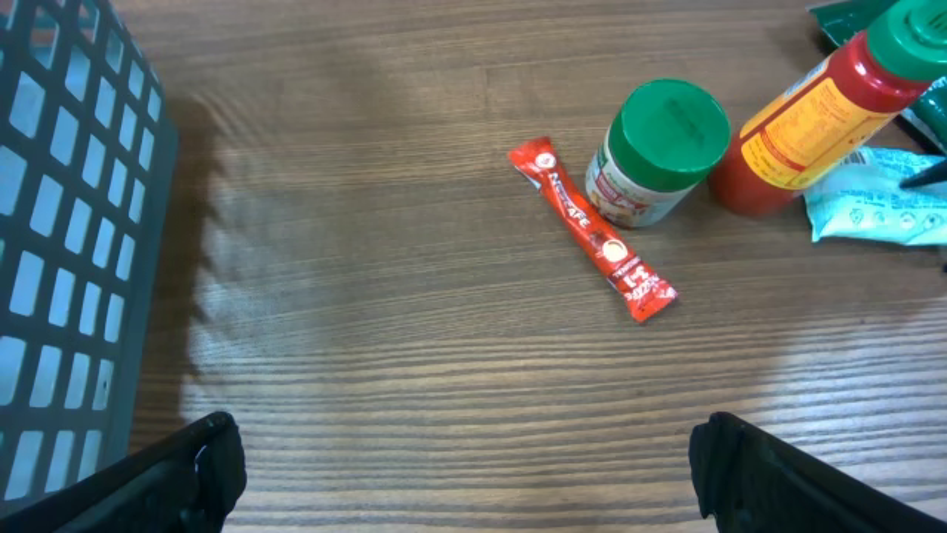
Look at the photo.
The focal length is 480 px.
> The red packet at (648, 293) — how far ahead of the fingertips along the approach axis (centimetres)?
Approximately 21.2 cm.
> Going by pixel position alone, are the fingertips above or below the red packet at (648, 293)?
In the camera image, the fingertips are below the red packet at (648, 293).
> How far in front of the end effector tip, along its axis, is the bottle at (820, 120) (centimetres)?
Something like 20.4 cm.
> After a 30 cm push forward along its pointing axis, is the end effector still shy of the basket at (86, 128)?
No.
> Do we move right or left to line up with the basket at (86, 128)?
Left, no doubt.
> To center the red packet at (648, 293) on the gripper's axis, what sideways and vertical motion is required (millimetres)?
Aligning the claw with the red packet at (648, 293) in the end effector's frame takes 118 mm to the right and 86 mm down.
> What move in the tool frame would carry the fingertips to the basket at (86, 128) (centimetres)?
The hand-frame displacement from the fingertips to the basket at (86, 128) is 19.7 cm to the left, 3.0 cm up and 17.7 cm forward.
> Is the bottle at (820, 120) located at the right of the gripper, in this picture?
Yes.
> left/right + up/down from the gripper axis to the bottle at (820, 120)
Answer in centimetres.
The sideways and vertical offset from the gripper's axis to the bottle at (820, 120) is 19.3 cm to the right and 2.9 cm up.
